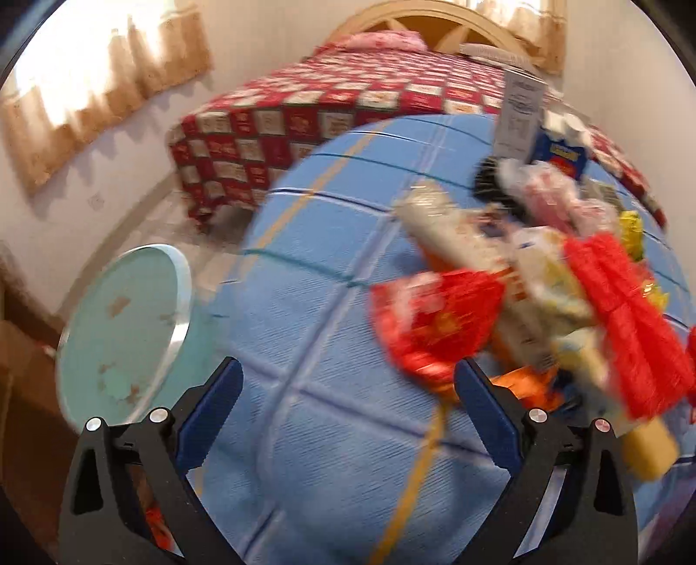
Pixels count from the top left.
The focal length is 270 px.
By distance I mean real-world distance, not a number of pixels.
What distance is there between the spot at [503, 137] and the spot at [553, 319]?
I get 28.5 centimetres.
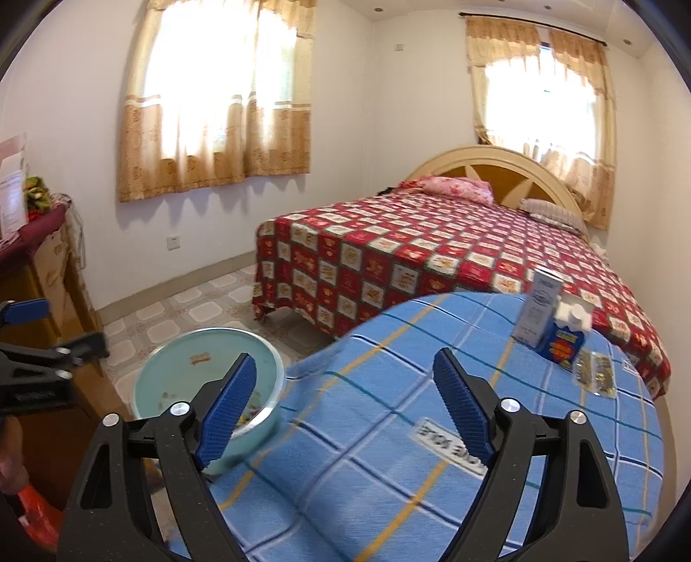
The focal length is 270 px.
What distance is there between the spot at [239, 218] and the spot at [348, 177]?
I get 136.9 centimetres.
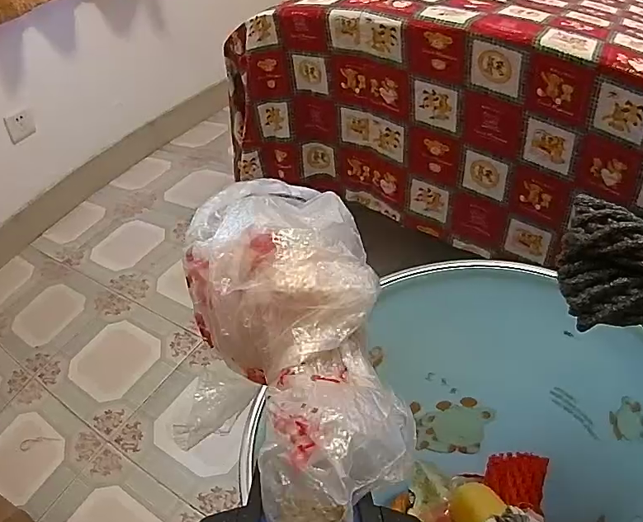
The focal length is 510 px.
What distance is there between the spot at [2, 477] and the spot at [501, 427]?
I get 97.7 centimetres.
